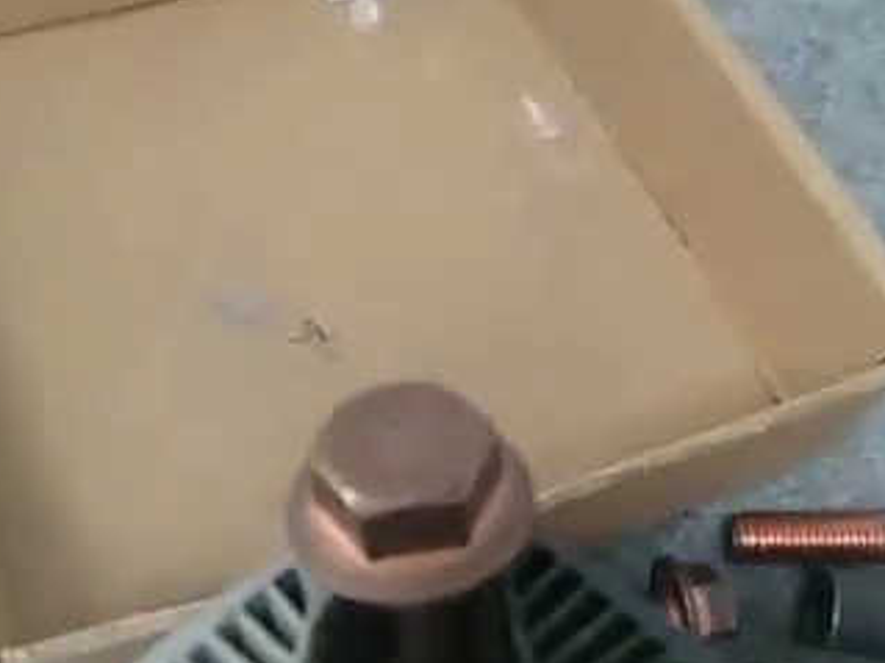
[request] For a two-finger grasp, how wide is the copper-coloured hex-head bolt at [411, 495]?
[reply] 21 mm
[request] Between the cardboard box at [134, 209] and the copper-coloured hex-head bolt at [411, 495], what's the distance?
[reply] 161 mm
